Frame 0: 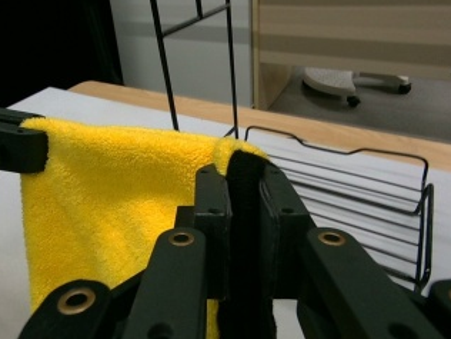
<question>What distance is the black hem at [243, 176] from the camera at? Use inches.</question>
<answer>3.7 in.</answer>
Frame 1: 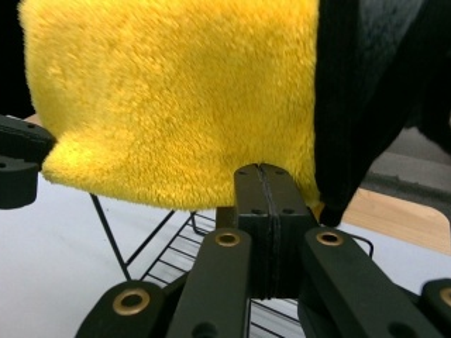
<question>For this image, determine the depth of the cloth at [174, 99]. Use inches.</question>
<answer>Its depth is about 4.9 in.</answer>
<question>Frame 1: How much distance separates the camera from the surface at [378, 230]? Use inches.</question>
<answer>About 15.3 in.</answer>
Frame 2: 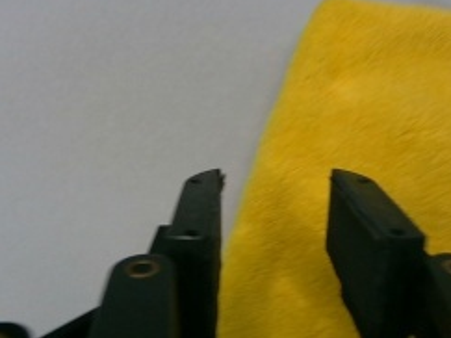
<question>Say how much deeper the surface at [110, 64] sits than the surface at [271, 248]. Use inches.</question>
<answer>Something like 3.1 in.</answer>
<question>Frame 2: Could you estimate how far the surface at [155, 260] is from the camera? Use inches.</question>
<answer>Somewhere near 2.7 in.</answer>
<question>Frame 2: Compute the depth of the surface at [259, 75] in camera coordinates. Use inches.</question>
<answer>Roughly 7.1 in from the viewpoint.</answer>
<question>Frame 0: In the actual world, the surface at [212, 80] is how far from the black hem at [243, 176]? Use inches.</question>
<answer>The distance is about 64.1 in.</answer>
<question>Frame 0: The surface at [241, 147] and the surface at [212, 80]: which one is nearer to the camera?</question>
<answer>The surface at [241, 147] is closer to the camera.</answer>
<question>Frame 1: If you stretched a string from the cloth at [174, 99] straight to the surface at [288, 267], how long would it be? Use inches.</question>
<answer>3.2 in</answer>
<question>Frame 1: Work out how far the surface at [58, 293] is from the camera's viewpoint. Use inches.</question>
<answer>Approximately 12.6 in.</answer>
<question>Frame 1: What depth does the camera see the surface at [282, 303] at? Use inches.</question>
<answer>Maybe 11.8 in.</answer>
